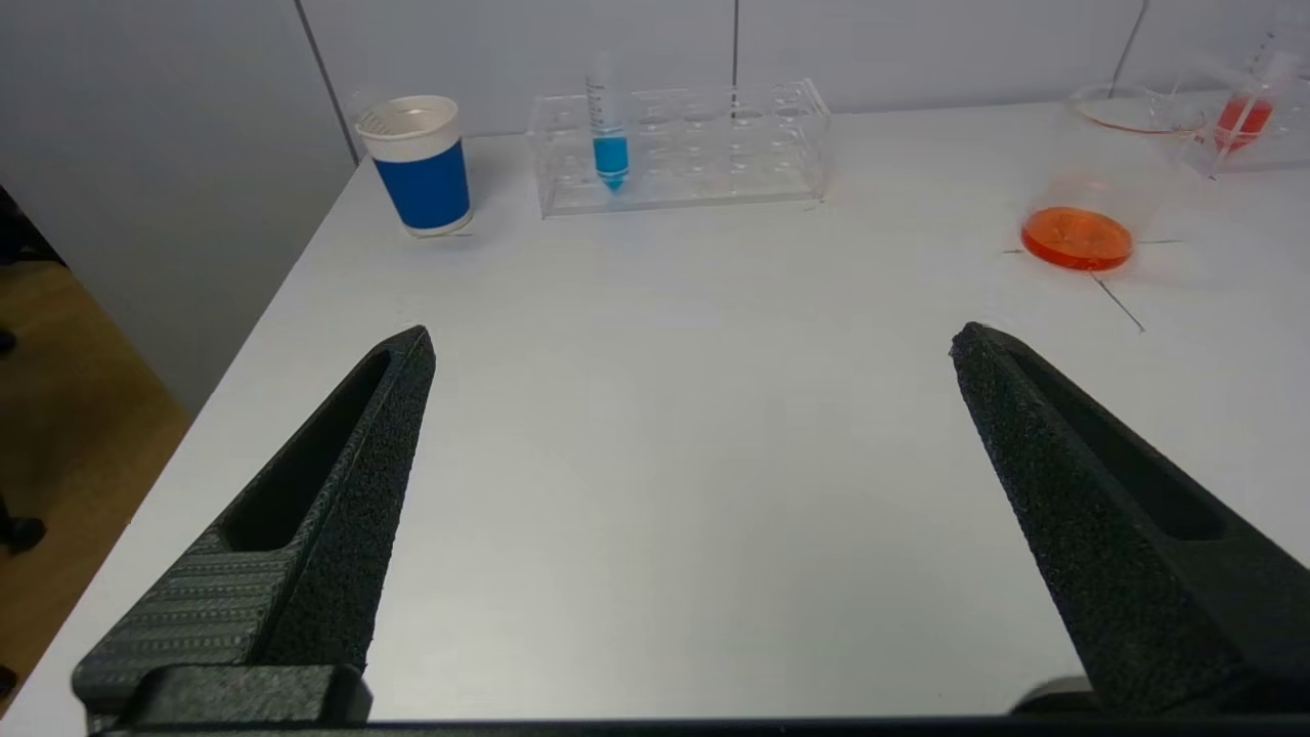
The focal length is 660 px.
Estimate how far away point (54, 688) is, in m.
0.296
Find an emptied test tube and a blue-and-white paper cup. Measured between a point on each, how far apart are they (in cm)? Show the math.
Emptied test tube: pixel (602, 98), depth ~ 54.3 cm
Blue-and-white paper cup: pixel (406, 126), depth ~ 54.3 cm
Offset in the image plane ~ 16.3 cm
Depth offset = 54.3 - 54.3 = 0.0 cm
Straight-line distance = sqrt(offset in the image plane**2 + depth offset**2) = sqrt(16.3**2 + 0.0**2) = 16.3 cm
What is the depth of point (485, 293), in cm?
49.7
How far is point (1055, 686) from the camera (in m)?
0.272
